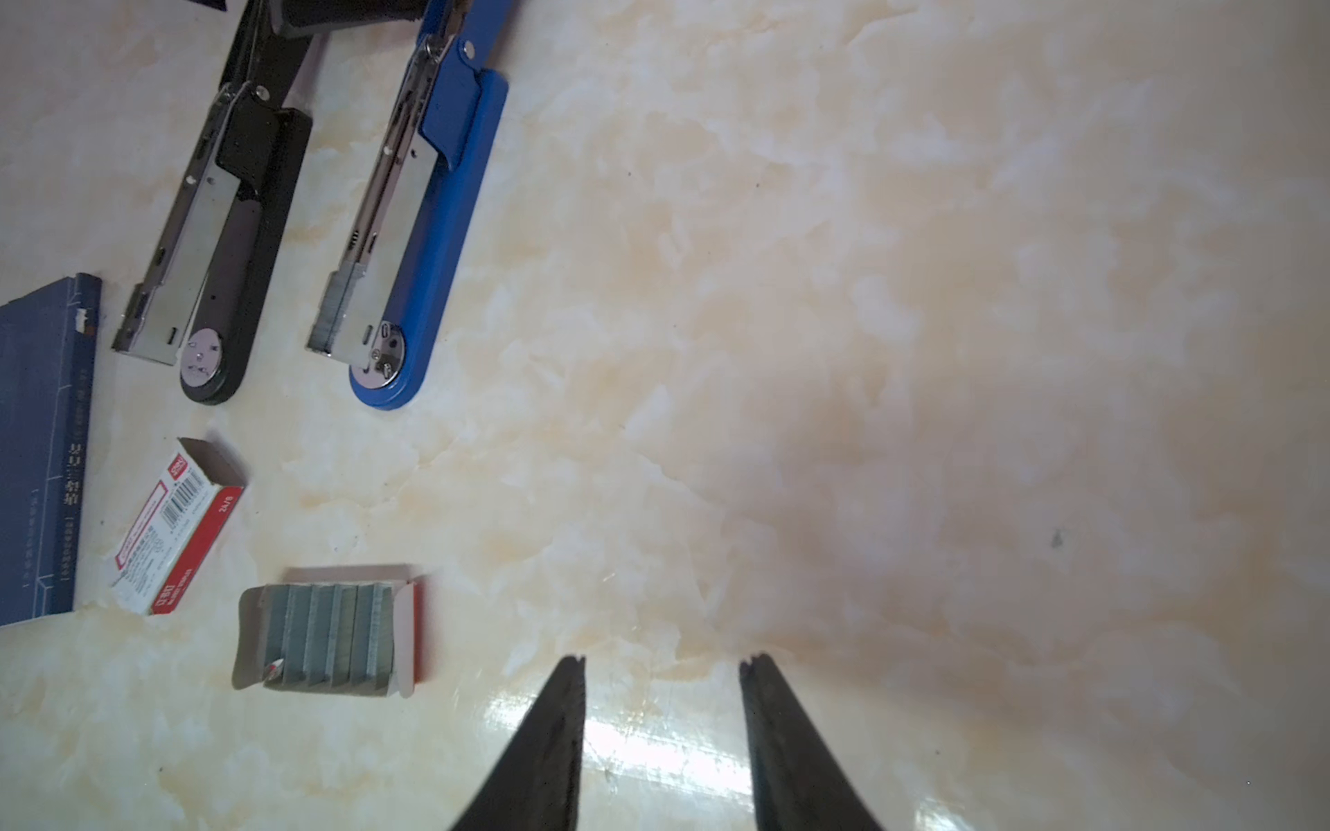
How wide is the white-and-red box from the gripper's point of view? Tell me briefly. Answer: Somewhere near 3.8 cm.
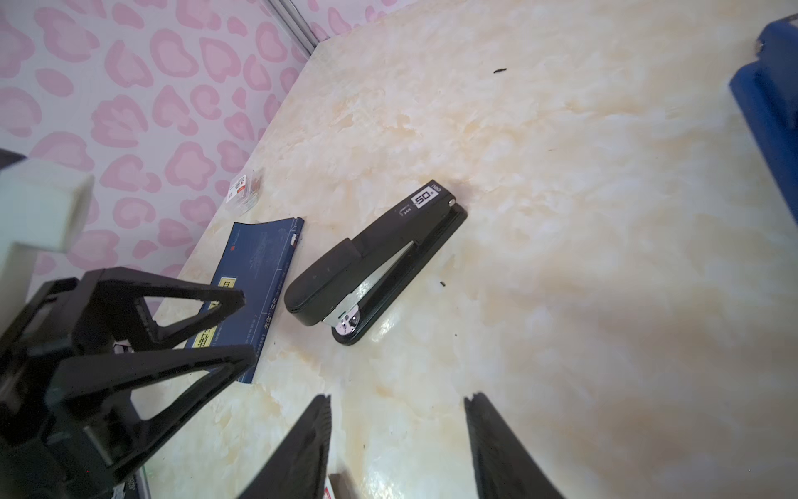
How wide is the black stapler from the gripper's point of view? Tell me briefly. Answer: Somewhere near 5.8 cm.
